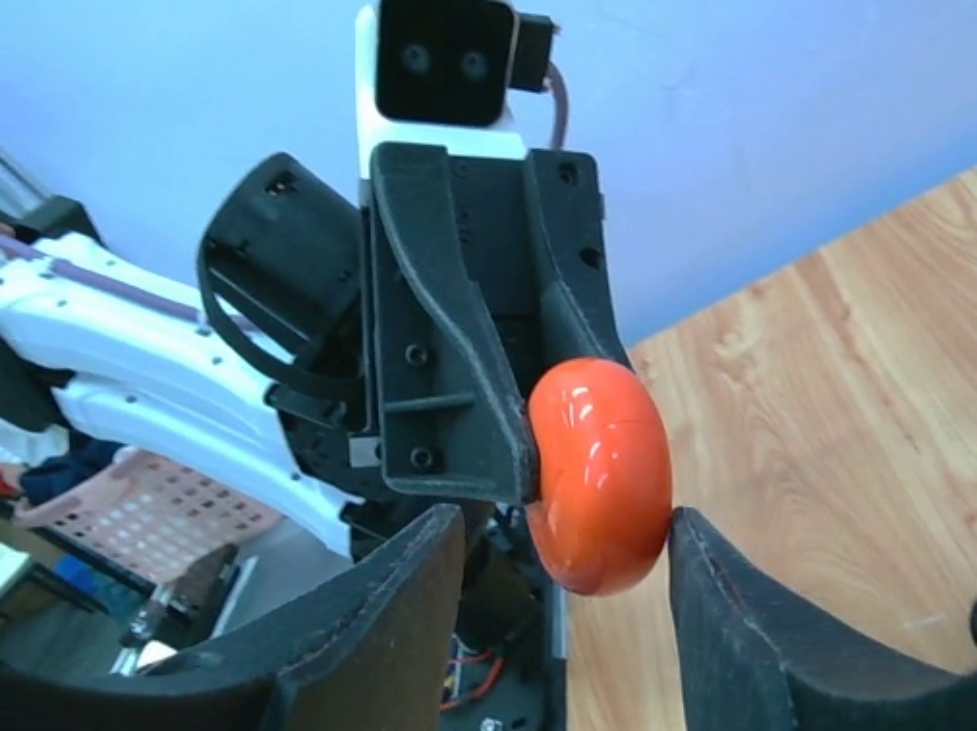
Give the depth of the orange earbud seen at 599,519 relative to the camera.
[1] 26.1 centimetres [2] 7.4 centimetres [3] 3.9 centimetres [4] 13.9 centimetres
4
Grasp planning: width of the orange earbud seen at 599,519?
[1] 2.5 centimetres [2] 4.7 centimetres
1
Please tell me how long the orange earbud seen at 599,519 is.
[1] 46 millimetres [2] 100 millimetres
1
